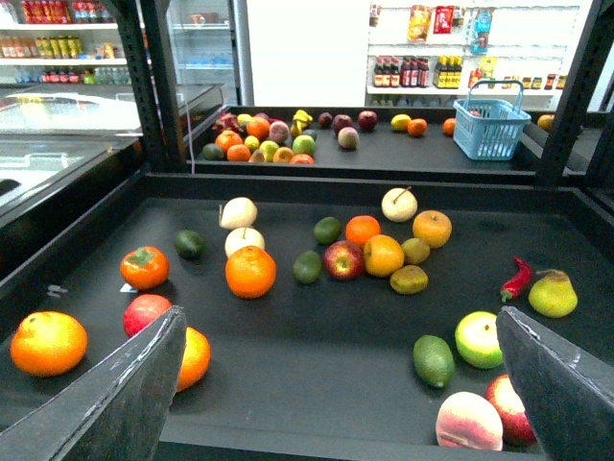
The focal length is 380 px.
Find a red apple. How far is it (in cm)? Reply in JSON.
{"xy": [343, 259], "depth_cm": 76.5}
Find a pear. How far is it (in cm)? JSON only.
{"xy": [553, 297], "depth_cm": 67.8}
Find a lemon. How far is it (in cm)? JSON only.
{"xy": [399, 122], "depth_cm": 181.3}
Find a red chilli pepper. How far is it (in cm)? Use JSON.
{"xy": [516, 283], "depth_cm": 74.2}
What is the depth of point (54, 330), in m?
0.564
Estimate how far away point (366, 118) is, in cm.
181.7
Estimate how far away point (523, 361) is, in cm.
9.0
